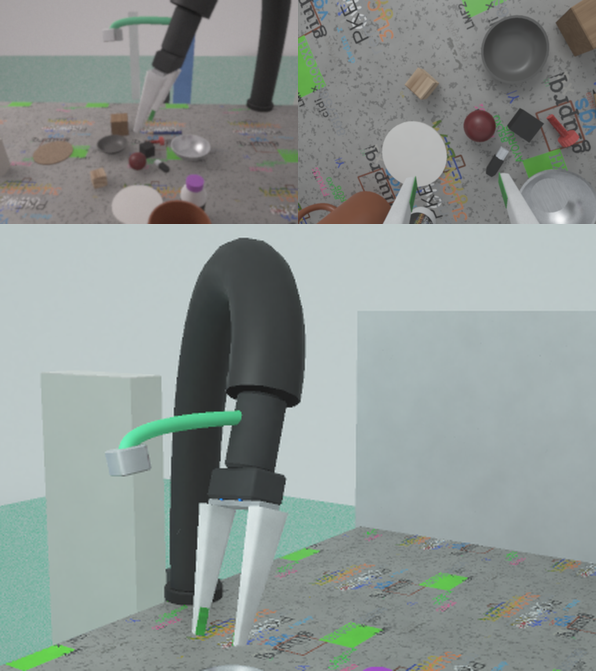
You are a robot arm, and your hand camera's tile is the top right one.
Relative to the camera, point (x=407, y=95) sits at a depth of 307 mm.
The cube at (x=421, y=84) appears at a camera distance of 270 mm.
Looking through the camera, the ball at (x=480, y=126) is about 249 mm away.
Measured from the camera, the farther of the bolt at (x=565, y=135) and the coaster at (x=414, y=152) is the coaster.
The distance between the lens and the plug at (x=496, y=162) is 279 mm.
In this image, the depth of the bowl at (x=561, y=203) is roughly 277 mm.
